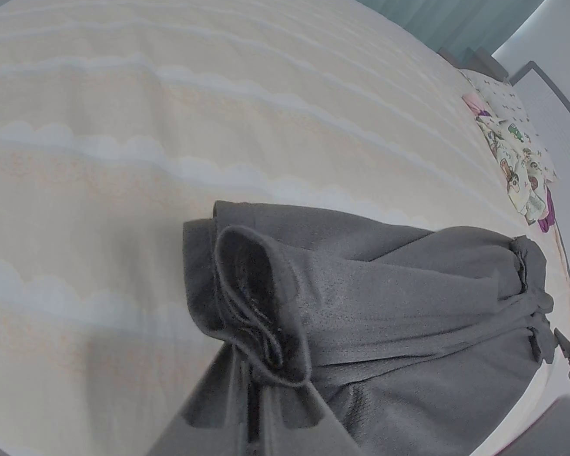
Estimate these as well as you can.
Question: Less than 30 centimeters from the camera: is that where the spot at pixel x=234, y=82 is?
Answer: Yes.

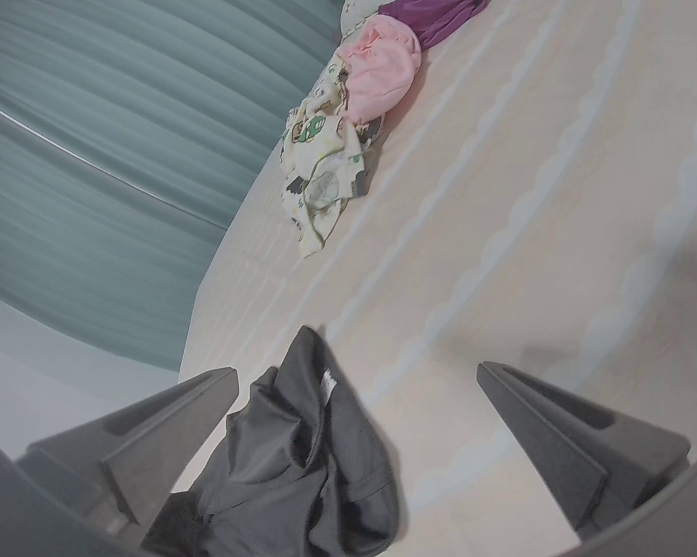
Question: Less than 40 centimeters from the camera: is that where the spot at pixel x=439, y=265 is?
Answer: Yes.

